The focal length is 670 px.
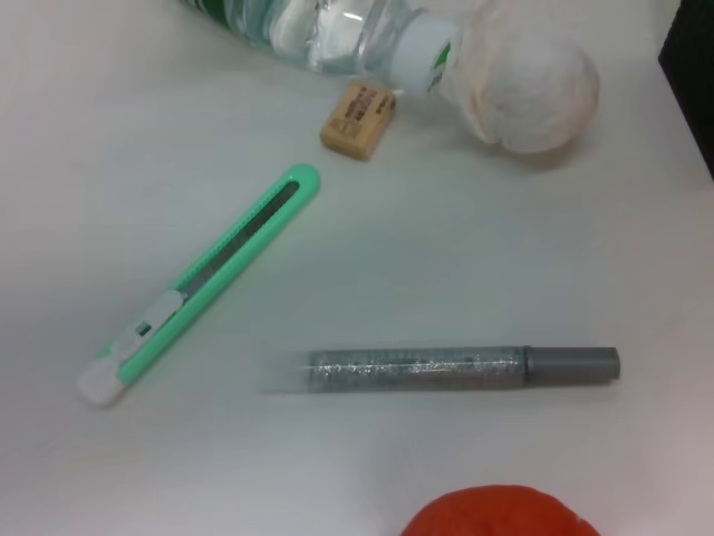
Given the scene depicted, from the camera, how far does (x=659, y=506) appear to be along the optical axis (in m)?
0.23

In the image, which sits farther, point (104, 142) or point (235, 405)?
point (104, 142)

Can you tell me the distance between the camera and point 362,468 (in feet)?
0.80

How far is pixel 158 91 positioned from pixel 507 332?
0.658 feet

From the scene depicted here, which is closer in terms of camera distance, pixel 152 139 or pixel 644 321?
pixel 644 321

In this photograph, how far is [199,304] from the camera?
27.1 centimetres

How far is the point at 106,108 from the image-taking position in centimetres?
32.5

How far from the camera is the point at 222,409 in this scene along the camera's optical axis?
0.26 m

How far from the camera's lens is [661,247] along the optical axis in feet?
0.89

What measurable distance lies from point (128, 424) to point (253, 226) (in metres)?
0.09

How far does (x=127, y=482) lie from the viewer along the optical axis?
0.25m

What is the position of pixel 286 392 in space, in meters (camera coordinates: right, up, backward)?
(-0.030, -0.047, -0.258)

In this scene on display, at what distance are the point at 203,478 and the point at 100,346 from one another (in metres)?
0.07

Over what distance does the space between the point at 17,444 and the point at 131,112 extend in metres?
0.16

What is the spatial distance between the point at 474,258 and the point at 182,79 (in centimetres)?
16.8

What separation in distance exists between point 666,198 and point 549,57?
0.262 ft

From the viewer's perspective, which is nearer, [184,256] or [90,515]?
[90,515]

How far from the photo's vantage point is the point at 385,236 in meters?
0.28

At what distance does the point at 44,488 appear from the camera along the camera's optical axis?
0.822 ft

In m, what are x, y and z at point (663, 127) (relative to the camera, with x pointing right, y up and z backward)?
(0.129, 0.061, -0.294)

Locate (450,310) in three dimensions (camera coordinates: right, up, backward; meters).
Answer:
(0.034, -0.016, -0.266)
